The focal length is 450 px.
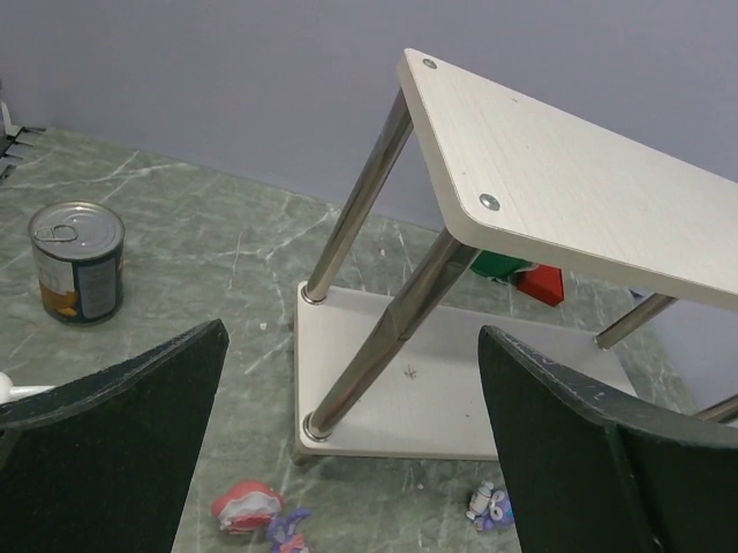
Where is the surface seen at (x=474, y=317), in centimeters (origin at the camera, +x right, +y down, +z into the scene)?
(14.5, 5.1, 61.1)

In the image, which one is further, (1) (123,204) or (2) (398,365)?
(1) (123,204)

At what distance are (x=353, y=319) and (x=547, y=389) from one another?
438mm

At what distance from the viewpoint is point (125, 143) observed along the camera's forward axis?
0.66 m

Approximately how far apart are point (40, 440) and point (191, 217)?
1.938 feet

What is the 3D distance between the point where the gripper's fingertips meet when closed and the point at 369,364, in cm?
18.8

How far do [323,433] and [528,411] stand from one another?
0.34 meters

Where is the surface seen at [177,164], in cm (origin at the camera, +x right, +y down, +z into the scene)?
(-28.4, -17.2, 67.0)

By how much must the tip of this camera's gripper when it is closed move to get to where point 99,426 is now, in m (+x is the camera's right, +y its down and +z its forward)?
(-0.043, 0.009, -0.067)

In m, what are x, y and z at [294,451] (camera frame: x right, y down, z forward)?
(-0.075, 0.178, 0.466)

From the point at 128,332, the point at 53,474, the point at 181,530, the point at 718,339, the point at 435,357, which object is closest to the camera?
the point at 53,474

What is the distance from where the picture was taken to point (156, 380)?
103 mm

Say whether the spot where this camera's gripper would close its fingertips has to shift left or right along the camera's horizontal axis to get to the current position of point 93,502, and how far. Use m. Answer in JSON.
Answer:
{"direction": "left", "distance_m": 0.044}

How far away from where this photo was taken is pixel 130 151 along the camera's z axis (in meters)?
0.65

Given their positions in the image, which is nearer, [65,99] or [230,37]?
[230,37]

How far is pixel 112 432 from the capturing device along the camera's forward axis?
8.6 centimetres

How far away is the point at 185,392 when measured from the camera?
11.9 cm

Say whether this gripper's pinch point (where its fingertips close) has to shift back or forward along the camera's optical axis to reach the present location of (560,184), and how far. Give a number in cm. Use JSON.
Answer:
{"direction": "forward", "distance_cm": 13.9}

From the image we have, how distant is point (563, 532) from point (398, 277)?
2.044 feet

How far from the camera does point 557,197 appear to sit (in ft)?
0.89

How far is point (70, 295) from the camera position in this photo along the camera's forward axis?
16.65 inches

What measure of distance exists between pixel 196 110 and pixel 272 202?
0.545 feet

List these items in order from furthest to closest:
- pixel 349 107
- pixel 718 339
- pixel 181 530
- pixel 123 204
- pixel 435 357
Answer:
pixel 718 339
pixel 349 107
pixel 123 204
pixel 435 357
pixel 181 530

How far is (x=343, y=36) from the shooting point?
0.56m

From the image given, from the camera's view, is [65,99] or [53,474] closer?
[53,474]

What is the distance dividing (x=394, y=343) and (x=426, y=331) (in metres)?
0.26

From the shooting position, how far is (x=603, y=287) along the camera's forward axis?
3.065ft
